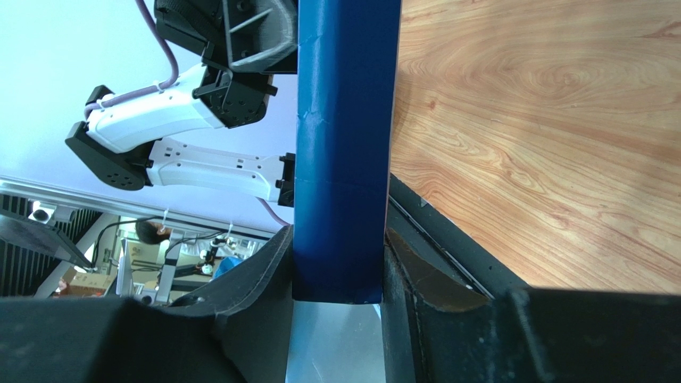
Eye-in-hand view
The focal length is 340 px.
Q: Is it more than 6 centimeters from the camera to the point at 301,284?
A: Yes
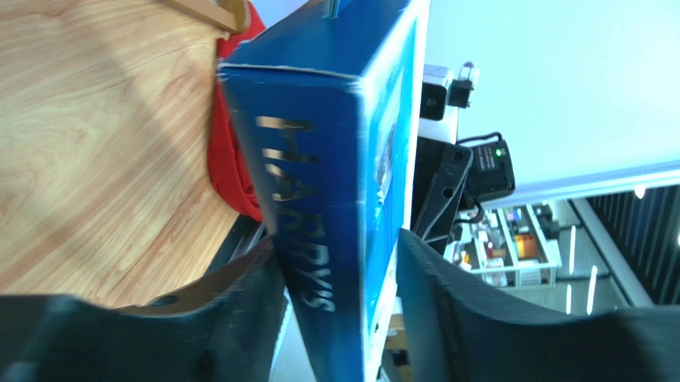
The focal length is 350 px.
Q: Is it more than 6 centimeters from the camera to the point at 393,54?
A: Yes
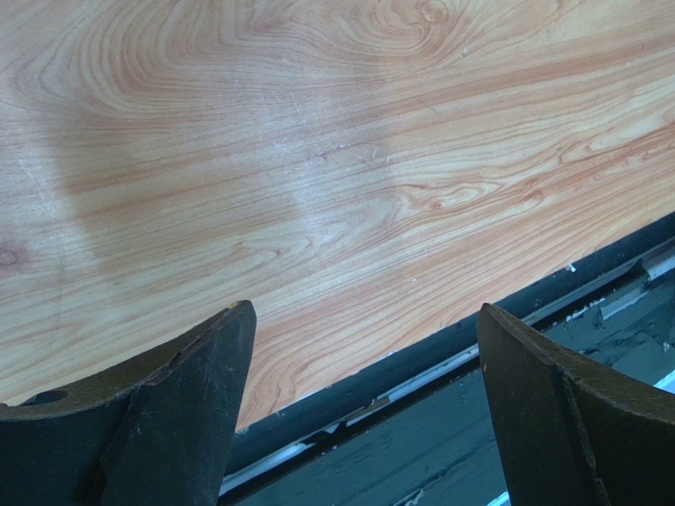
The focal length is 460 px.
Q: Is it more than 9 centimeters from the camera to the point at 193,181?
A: Yes
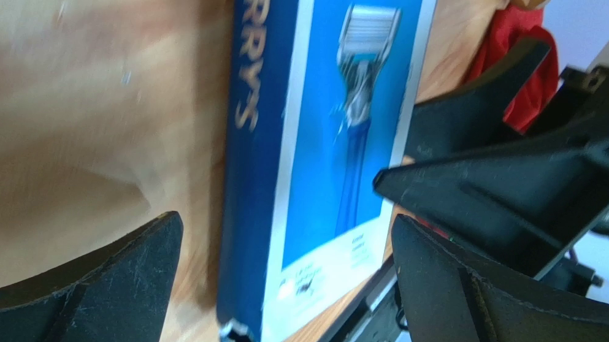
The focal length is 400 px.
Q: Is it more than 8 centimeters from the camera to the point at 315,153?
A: Yes
